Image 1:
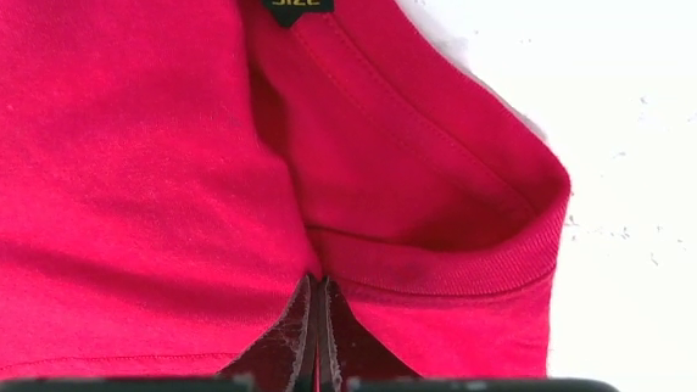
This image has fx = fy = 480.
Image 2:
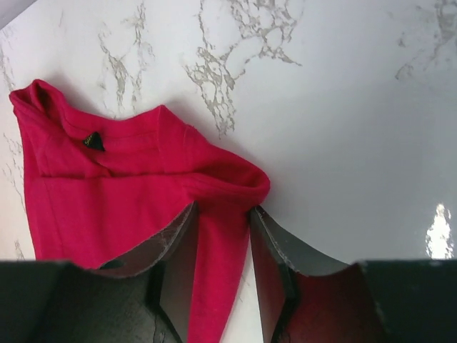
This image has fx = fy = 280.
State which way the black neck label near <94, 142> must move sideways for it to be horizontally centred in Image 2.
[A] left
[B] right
B
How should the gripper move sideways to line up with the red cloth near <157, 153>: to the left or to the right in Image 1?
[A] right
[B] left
B
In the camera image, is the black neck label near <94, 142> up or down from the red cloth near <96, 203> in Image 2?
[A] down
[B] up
B
